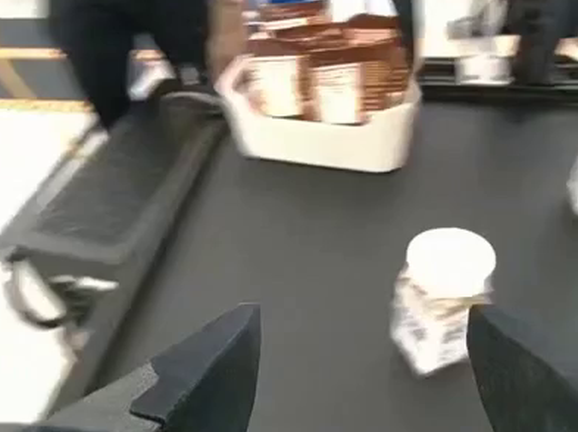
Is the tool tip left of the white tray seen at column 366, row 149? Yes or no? Yes
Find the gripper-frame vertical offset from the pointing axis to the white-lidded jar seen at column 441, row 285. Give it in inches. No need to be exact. Move the gripper 2 in down.
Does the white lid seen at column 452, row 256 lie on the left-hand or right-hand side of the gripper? Right for the white lid seen at column 452, row 256.
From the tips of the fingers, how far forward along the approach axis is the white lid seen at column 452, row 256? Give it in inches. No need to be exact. Roughly 7 in ahead of the tips.
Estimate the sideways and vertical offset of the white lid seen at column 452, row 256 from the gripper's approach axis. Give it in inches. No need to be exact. Move 3 in right and 2 in down.
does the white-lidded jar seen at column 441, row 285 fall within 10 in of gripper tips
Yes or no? Yes
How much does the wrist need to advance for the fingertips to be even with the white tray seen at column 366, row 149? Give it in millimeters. Around 387 mm to go.
